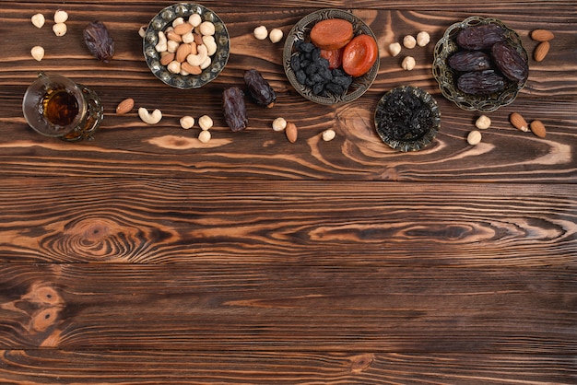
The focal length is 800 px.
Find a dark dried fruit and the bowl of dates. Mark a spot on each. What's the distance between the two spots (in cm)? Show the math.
Dark dried fruit: pixel (480, 36), depth ≈ 81.6 cm
Bowl of dates: pixel (480, 64), depth ≈ 81.4 cm
Offset across the image ≈ 3.0 cm
Depth offset = 81.6 − 81.4 = 0.2 cm
Distance = √(offset across the image² + depth offset²) = √(3.0² + 0.2²) = 3.0 cm
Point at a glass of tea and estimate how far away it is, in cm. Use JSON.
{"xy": [62, 108], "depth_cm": 79.3}
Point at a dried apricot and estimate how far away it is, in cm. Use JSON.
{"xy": [332, 33], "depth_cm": 80.6}
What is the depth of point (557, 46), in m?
0.845
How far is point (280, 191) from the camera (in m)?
0.834
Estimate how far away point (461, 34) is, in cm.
82.1
